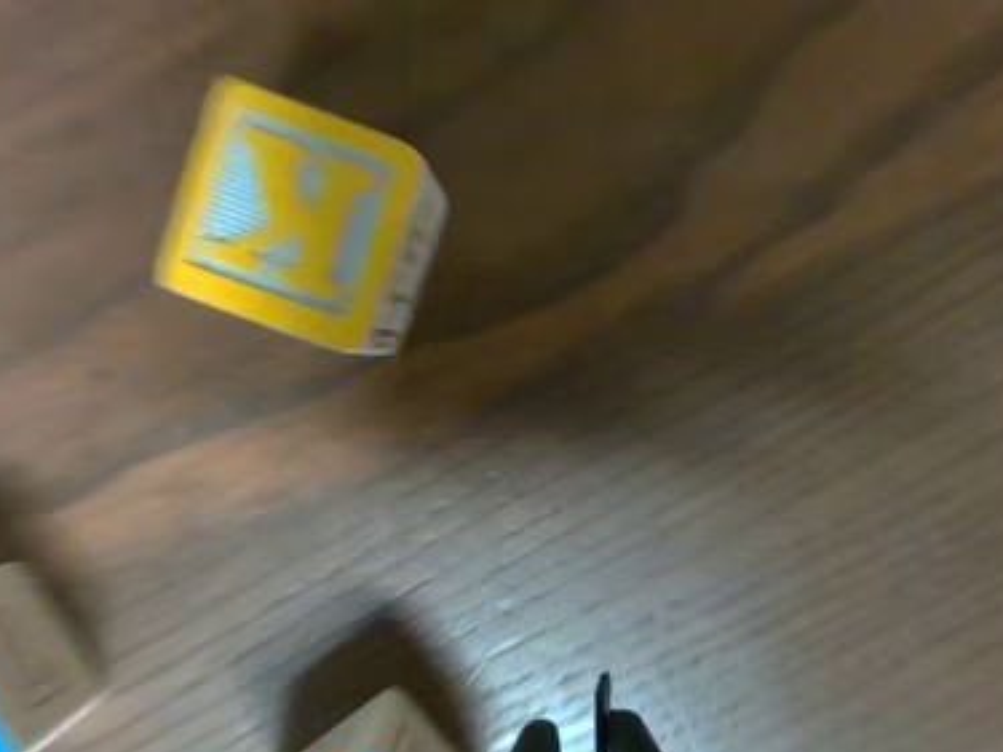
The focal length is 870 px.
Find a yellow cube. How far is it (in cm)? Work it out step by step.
Position in the image: (308, 215)
Opposite edges: (268, 326), (341, 119)
Span in pixels = √((341 - 268)² + (326 - 119)²) = 219 px
True span ≈ 3.1 cm
Distance = focal length · true span / span in pixels = 870 · 3.1 / 219 = 12.3 cm
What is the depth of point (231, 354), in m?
0.155
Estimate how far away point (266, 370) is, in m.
0.155
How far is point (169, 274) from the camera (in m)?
0.123
